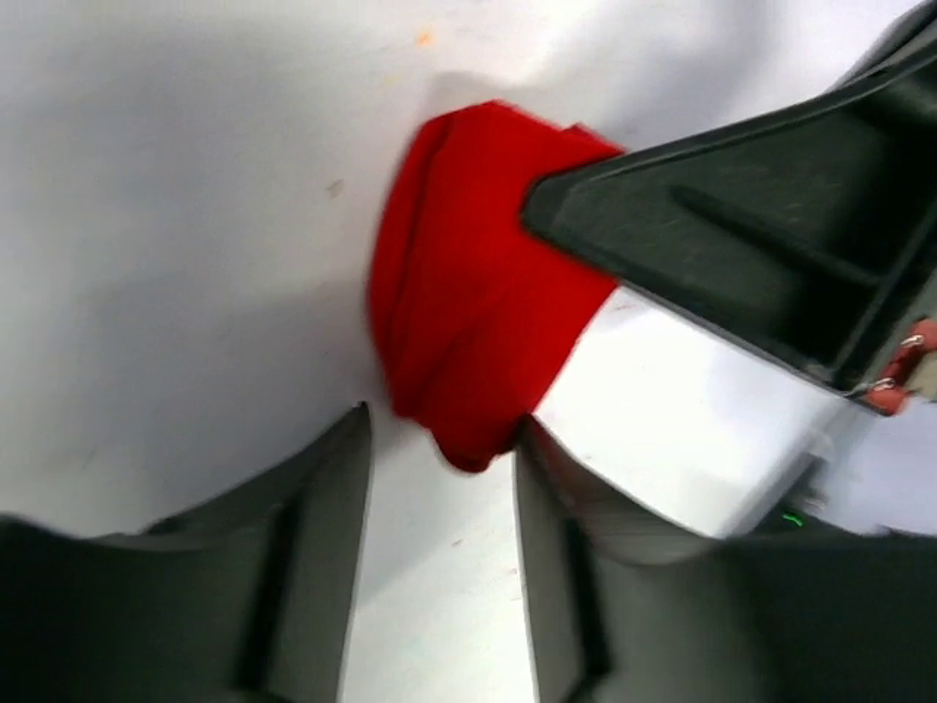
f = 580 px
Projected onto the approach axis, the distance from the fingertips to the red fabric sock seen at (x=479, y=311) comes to 1.2 cm.
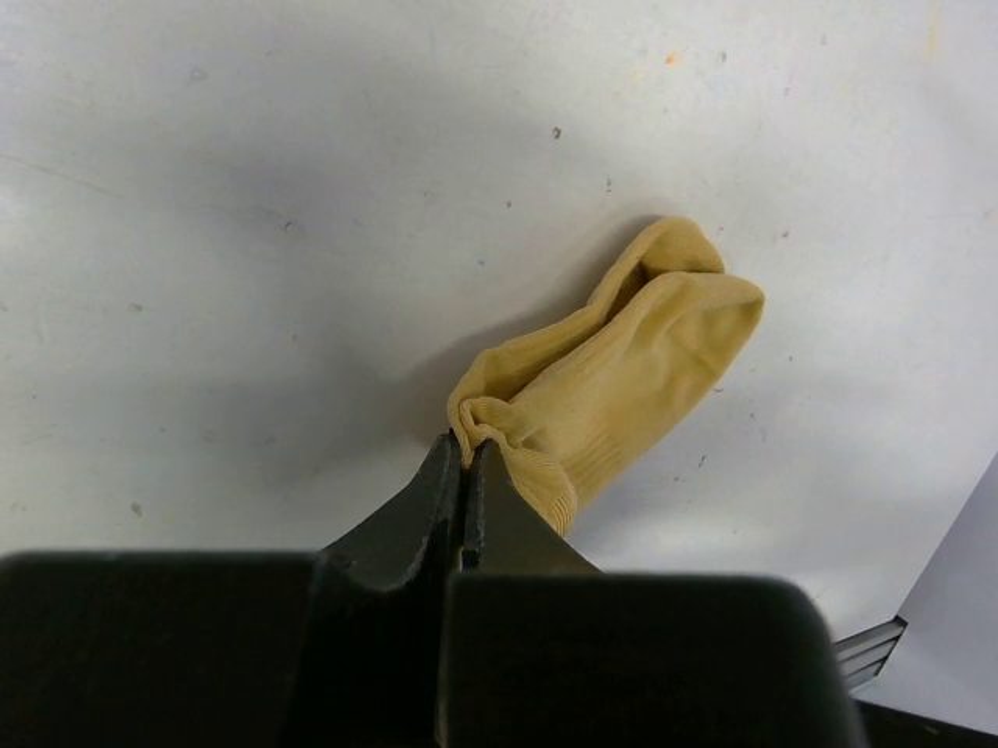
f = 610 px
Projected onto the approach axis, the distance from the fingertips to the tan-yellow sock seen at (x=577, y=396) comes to 3.0 cm.
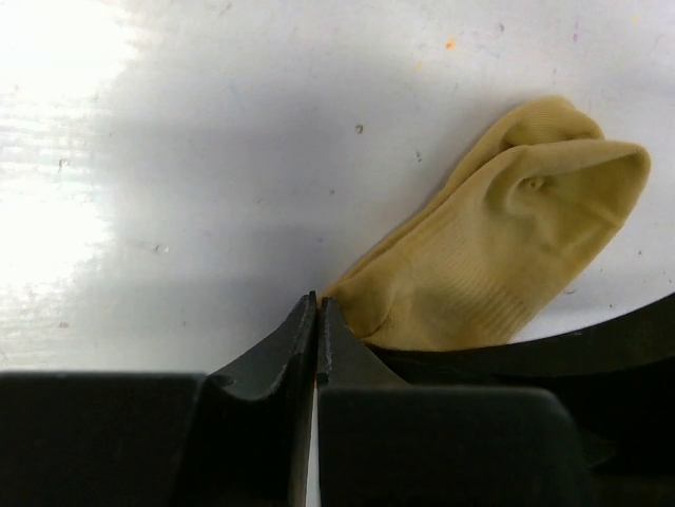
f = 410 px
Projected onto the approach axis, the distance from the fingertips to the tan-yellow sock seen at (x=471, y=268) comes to 2.3 cm.
